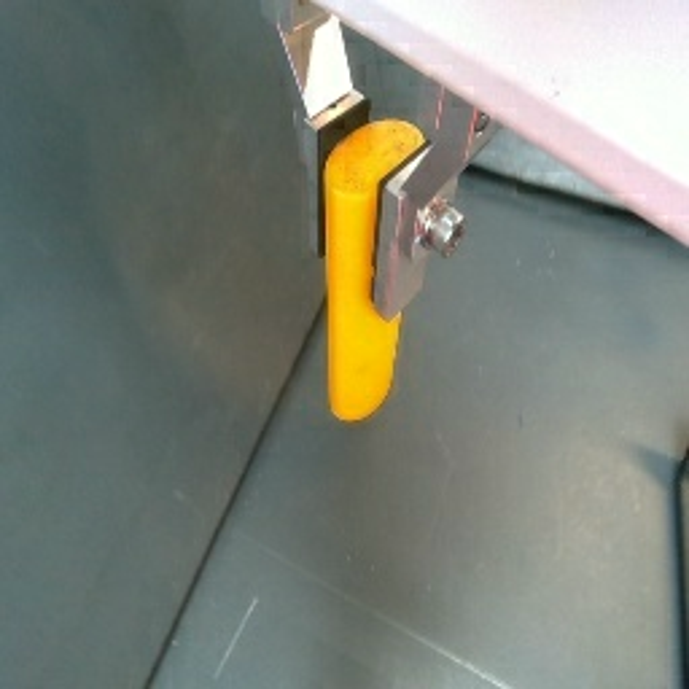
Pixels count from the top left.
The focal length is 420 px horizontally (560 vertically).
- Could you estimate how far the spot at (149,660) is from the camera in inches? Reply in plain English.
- Somewhere near 7.1 inches.
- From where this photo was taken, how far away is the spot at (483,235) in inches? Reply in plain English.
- Looks like 11.8 inches.
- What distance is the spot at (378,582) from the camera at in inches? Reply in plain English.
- It's 7.9 inches away.
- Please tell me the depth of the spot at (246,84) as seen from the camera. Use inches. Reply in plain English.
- Roughly 9.7 inches from the viewpoint.
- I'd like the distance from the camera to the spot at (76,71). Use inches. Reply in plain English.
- Close to 7.3 inches.
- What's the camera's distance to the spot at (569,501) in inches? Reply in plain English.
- The spot at (569,501) sits about 8.4 inches away.
